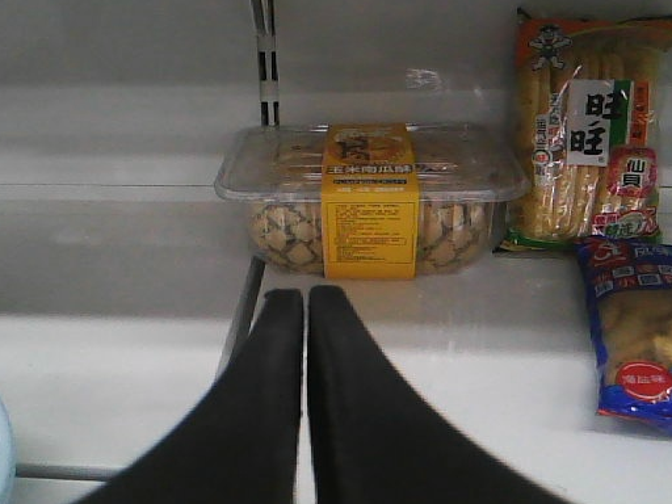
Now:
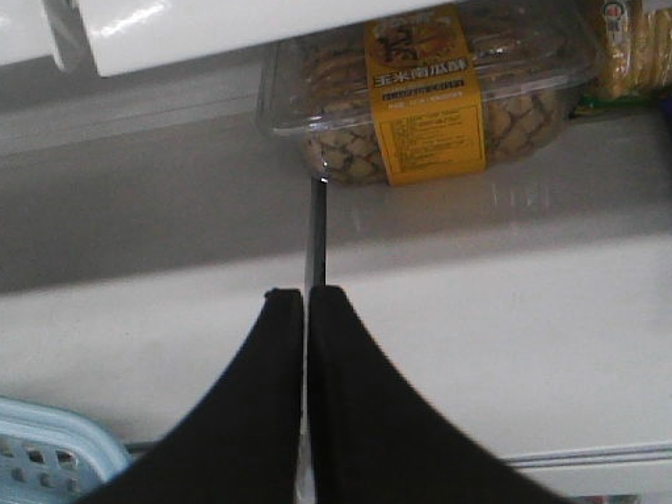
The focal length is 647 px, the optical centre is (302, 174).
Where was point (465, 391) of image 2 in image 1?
hidden
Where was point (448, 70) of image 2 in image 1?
[394, 171]
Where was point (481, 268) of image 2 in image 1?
[396, 355]
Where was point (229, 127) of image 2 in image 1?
[181, 210]
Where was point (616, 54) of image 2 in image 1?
[540, 196]
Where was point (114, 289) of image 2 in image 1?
[28, 324]
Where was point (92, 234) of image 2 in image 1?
[20, 274]
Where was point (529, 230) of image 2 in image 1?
[446, 331]
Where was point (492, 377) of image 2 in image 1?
hidden
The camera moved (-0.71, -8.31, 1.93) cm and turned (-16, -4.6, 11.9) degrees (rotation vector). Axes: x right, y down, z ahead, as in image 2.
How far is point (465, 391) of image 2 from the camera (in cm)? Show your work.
In image 1: hidden, so can't triangulate
Depth by eye ≈ 36.8 cm
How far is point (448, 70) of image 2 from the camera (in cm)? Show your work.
In image 1: (394, 171)
Lens distortion: small
Without the rotation = (394, 171) rotated by (16, 4.6, -11.9) degrees = (431, -41)
Disparity in y = -41 − 70 = -111 px
Pixels from centre = -41 − 174 = -215 px
Depth = (focal length × move down − pixels from centre × move ahead) ÷ disparity = (647 × (-8.31) − (-215) × 1.93) ÷ (-111) = (-5376.57 − (-414.95)) ÷ (-111) = -4961.62 ÷ (-111) = 44.7 cm
